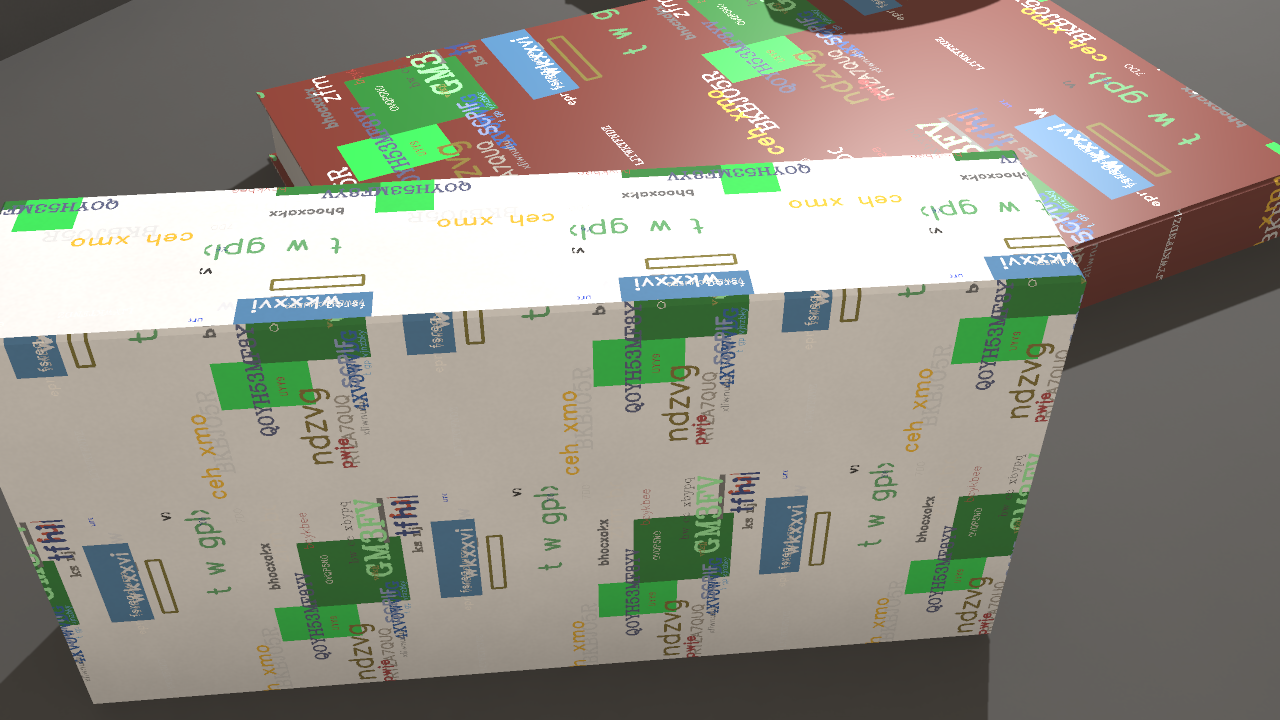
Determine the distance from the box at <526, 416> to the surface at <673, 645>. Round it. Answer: 7 cm.
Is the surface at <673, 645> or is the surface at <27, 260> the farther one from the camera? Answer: The surface at <673, 645>.
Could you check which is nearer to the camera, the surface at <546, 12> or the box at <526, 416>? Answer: The box at <526, 416>.
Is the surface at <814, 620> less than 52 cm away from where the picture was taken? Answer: Yes.
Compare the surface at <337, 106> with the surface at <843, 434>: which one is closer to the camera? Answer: The surface at <843, 434>.
